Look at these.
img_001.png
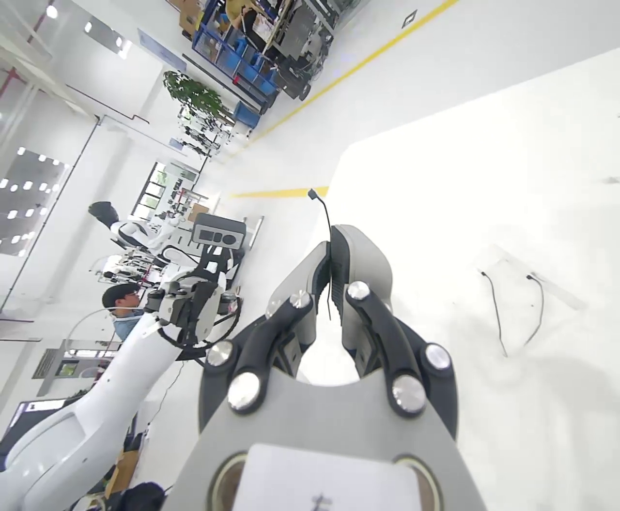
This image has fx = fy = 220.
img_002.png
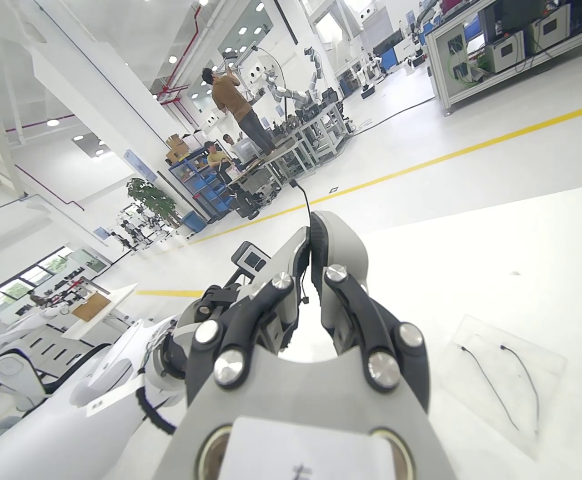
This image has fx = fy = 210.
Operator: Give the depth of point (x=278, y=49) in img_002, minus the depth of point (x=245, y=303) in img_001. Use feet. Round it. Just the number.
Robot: 9
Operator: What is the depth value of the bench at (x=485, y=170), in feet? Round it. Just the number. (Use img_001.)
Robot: 1
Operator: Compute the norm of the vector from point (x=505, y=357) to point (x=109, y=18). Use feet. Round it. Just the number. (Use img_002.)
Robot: 22
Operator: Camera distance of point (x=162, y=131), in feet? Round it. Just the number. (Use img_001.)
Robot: 18
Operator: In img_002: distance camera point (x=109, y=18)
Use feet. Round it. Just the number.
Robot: 12
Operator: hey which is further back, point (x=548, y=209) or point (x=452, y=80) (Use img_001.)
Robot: point (x=452, y=80)
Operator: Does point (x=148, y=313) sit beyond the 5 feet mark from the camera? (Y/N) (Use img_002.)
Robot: Y
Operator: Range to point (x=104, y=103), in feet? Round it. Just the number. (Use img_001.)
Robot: 16
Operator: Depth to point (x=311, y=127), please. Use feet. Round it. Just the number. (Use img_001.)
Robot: 9
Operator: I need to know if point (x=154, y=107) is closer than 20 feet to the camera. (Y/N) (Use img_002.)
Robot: Y
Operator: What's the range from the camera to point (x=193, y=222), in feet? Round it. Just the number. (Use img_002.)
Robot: 16
